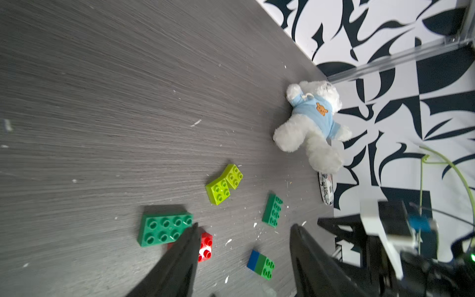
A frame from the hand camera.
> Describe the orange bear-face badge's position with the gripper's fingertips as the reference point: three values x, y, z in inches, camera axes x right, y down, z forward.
(8.6, -5.5, 14.4)
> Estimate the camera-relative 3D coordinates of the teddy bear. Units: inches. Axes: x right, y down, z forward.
(7.3, -1.7, 17.5)
